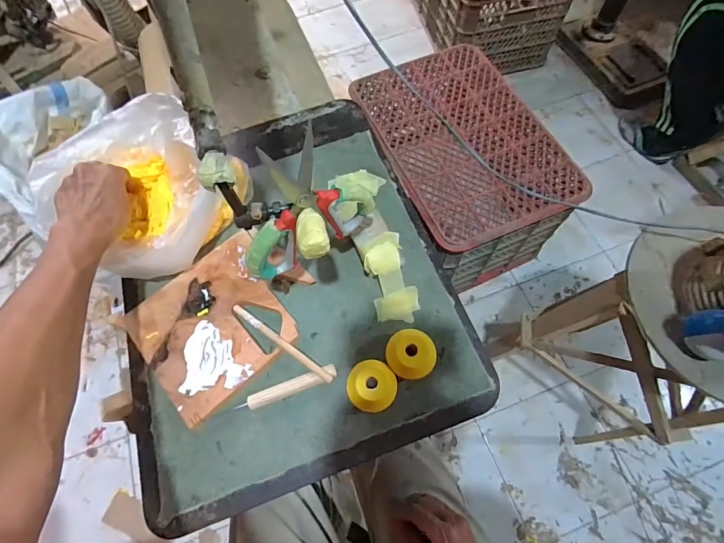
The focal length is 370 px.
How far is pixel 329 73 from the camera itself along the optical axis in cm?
152.1

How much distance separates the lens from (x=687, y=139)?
3.981 feet

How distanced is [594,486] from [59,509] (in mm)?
1351

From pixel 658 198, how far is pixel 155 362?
5.163 ft

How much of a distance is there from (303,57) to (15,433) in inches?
32.43

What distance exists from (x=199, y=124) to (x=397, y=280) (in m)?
0.234

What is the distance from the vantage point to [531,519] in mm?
869

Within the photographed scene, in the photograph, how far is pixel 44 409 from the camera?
242 millimetres

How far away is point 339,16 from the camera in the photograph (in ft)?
5.476

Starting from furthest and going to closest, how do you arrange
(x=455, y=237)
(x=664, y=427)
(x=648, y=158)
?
(x=648, y=158), (x=455, y=237), (x=664, y=427)

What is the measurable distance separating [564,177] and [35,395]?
100.8 cm

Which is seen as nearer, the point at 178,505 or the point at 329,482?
the point at 178,505

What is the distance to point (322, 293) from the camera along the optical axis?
0.421 meters

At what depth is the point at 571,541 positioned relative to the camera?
0.845 metres

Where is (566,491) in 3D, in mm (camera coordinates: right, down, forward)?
(493, 531, 888)

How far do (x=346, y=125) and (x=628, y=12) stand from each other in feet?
5.588

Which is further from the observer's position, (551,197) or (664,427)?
(551,197)

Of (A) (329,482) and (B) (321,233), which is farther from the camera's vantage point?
(A) (329,482)

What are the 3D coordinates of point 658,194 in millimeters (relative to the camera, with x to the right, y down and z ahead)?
(1035, -269, 1285)

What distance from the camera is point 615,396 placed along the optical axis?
0.979 meters

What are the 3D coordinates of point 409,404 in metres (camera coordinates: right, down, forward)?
(0.048, 0.133, 0.367)

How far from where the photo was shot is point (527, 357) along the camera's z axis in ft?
3.264

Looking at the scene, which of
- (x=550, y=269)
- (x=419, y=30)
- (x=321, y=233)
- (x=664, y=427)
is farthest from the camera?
(x=419, y=30)
